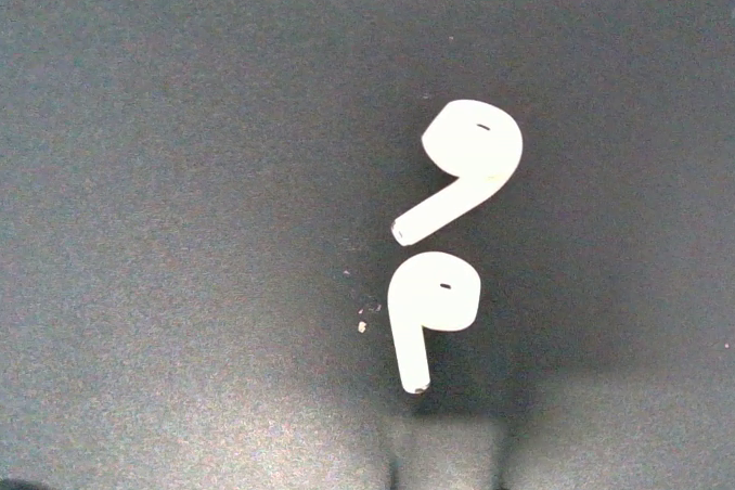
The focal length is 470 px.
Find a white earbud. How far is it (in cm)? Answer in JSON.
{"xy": [433, 293], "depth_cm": 10.2}
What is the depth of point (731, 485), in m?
0.11
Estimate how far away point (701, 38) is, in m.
0.09
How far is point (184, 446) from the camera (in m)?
0.11
